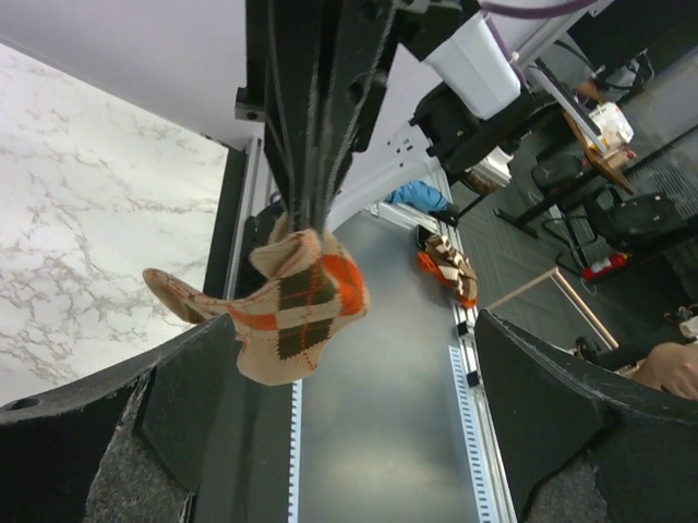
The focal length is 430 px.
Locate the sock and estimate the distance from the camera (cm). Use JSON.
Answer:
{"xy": [291, 303], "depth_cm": 19.7}

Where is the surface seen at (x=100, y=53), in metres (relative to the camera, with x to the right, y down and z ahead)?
(-0.414, -0.340, 0.686)

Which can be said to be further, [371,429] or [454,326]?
[454,326]

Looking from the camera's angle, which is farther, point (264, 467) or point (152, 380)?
point (264, 467)

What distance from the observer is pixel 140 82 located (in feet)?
2.391

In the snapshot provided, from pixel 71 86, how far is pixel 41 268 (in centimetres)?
31.9

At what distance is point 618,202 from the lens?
3.731 meters

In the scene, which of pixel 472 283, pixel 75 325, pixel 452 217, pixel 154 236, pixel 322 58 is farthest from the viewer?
pixel 452 217

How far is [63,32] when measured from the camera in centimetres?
65.6

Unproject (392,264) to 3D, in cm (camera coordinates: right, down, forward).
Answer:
(7.7, 0.3, 90.0)

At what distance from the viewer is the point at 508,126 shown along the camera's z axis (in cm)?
47.9

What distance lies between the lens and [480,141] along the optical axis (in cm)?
48.8

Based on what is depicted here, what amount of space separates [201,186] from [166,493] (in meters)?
0.659

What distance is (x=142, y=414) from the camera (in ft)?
0.277

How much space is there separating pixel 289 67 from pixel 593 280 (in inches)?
167.35

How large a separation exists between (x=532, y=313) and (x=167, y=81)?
268.6cm

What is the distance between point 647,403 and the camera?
0.069 metres

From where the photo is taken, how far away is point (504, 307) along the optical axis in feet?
8.667
